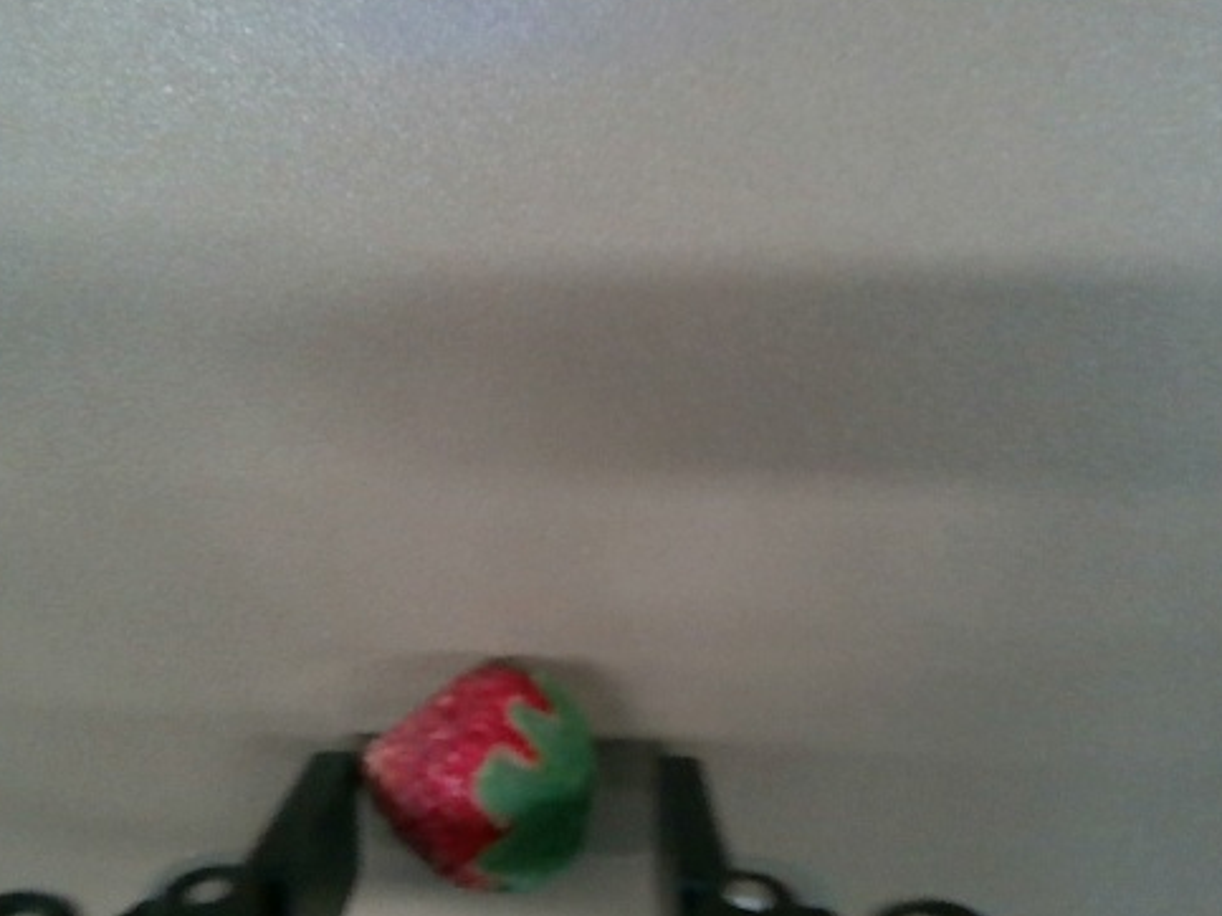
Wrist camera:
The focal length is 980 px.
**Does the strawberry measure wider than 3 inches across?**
No

